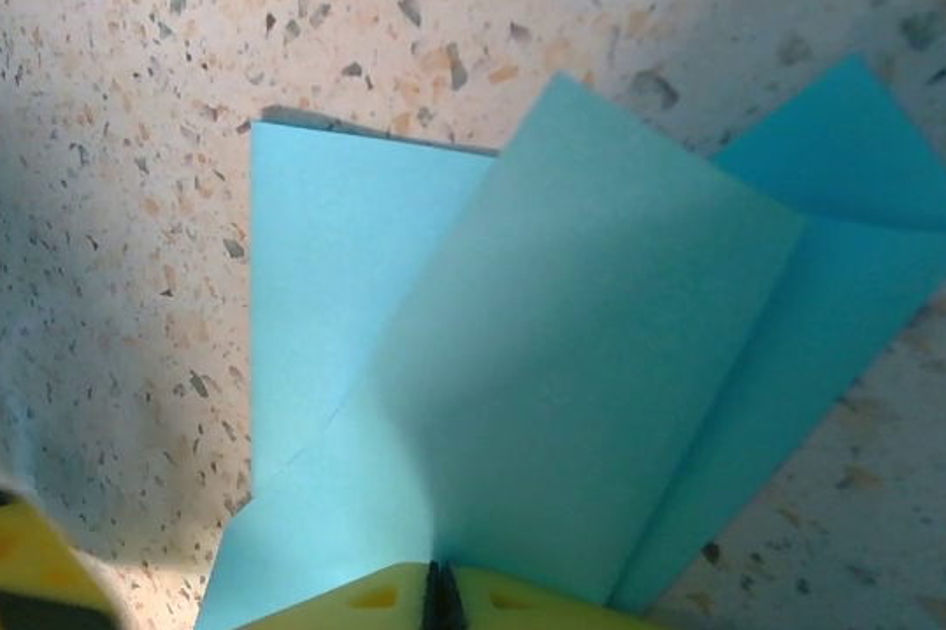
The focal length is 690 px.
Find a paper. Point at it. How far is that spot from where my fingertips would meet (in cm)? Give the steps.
Where the fingertips would meet: at (446, 597), depth ≈ 9.3 cm
Paper: at (536, 371), depth ≈ 7.5 cm
Forward = object depth − fingertip depth = 7.5 − 9.3 = -1.8 cm
Right of the fingertips ≈ 0.9 cm
Down from the fingertips ≈ -3.1 cm
Straight-line distance = √(forward² + right² + down²) = √((-1.8)² + 0.9² + (-3.1)²) = 3.7 cm
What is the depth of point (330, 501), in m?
0.100
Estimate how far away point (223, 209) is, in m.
0.100
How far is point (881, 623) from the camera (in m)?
0.063
